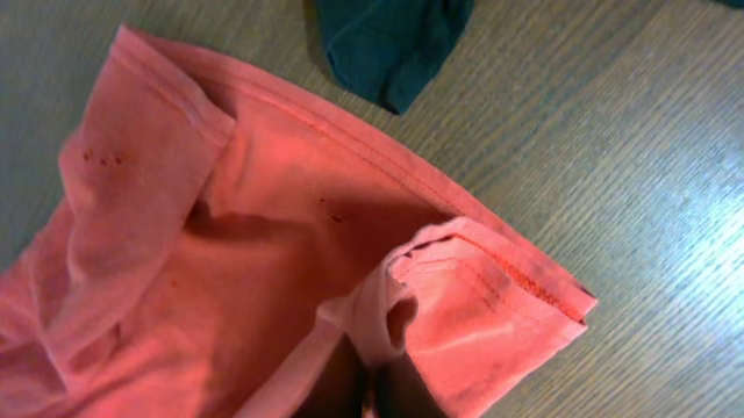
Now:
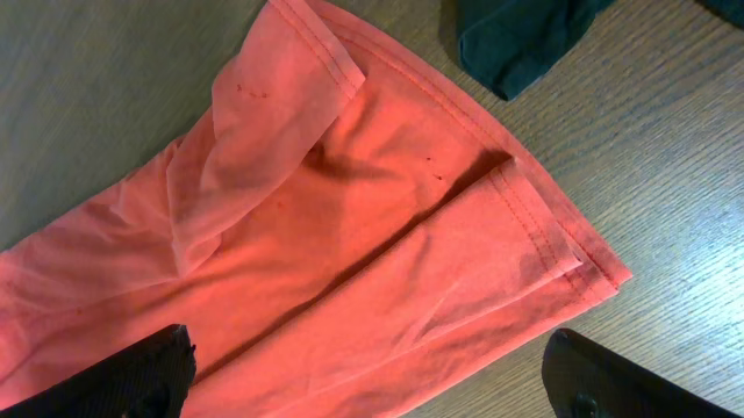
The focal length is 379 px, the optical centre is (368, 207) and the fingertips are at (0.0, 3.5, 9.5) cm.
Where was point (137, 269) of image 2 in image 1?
[19, 392]
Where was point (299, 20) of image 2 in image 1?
[146, 68]
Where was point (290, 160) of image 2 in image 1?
[165, 231]
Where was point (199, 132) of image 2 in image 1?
[61, 216]
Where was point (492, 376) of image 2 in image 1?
out of view
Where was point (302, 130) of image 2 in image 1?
[172, 193]
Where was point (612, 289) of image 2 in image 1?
[577, 325]
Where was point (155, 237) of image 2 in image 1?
[37, 348]
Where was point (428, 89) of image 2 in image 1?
[308, 119]
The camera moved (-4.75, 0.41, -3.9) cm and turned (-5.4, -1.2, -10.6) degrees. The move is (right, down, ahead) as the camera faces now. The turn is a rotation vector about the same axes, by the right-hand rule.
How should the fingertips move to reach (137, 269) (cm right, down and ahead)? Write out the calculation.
Match in image 1: (19, 392)
Lens distortion: small
With the camera's turn undone = (19, 392) rotated by (5.4, 1.2, 10.6) degrees = (21, 285)
Disparity in x = 21 - 137 = -116 px
Pixels from centre = 21 - 368 = -347 px
Depth = (focal length * move right - pixels from centre * move ahead) / disparity = (379 * (-4.75) - (-347) * (-3.9)) / (-116) = (-1800.25 - 1353.3) / (-116) = -3153.55 / (-116) = 27.2 cm
Right of the camera ≈ -16.8 cm
Down from the camera ≈ 4.5 cm
From the fingertips = (right, down, depth) - fingertips = (-16.8, 4.5, 27.2) - (0.0, 3.5, 9.5) = (-16.8, 1.0, 17.7) cm
If I closed now, would that point be between the fingertips? no
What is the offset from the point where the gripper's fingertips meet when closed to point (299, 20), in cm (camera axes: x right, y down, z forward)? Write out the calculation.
Match in image 1: (146, 68)
Lens distortion: small
With the camera's turn undone = (146, 68) rotated by (5.4, 1.2, 10.6) degrees = (180, -12)
Disparity in x = 180 - 299 = -119 px
Pixels from centre = 180 - 368 = -188 px
Depth = (focal length * move right - pixels from centre * move ahead) / disparity = (379 * (-4.75) - (-188) * (-3.9)) / (-119) = (-1800.25 - 733.2) / (-119) = -2533.45 / (-119) = 21.3 cm
Right of the camera = (x - centre x) * depth / focal length = (299 - 368) * 21.3 / 379 = -3.9 cm
Down from the camera = (y - centre y) * depth / focal length = (20 - 207) * 21.3 / 379 = -10.5 cm
From the fingertips = (right, down, depth) - fingertips = (-3.9, -10.5, 21.3) - (0.0, 3.5, 9.5) = (-3.9, -14.0, 11.8) cm
If I closed now, would that point be between the fingertips? no
